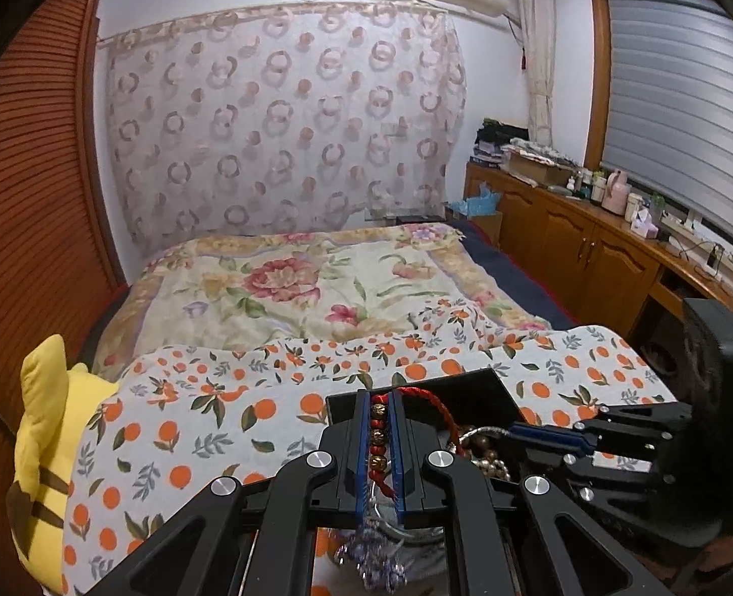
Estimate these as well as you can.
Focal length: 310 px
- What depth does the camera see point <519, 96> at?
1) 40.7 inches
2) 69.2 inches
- 2) 69.2 inches
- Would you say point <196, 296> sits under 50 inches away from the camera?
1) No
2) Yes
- 2) Yes
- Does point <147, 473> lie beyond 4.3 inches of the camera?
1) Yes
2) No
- 1) Yes
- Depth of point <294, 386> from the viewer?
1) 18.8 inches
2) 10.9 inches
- 2) 10.9 inches
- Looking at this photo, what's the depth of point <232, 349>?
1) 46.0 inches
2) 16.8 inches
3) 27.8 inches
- 3) 27.8 inches
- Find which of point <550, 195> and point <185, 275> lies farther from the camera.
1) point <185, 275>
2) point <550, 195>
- 2) point <550, 195>
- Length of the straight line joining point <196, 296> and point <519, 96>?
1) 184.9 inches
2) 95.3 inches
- 2) 95.3 inches
